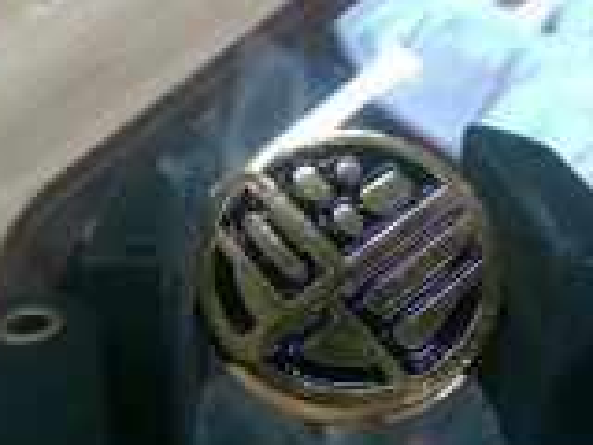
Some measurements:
Question: Which is the more distant of the lid at pixel (35, 1) and the round gold knob at pixel (353, 276)? Reply in plain English.
Answer: Of the lid at pixel (35, 1) and the round gold knob at pixel (353, 276), the more distant from the viewpoint is the lid.

Question: Estimate depth: point (320, 113). Round it. Reply in plain English.
Answer: The camera depth at point (320, 113) is 24 cm.

Question: How long would a straight line from point (320, 113) to the lid at pixel (35, 1) be? Round it. Reply in plain English.
Answer: Between point (320, 113) and the lid at pixel (35, 1), the distance is 17 cm.

Question: camera to point (439, 287) distance pls
Round it. Reply in plain English.
Answer: Point (439, 287) lies at roughly 9 cm from the camera.

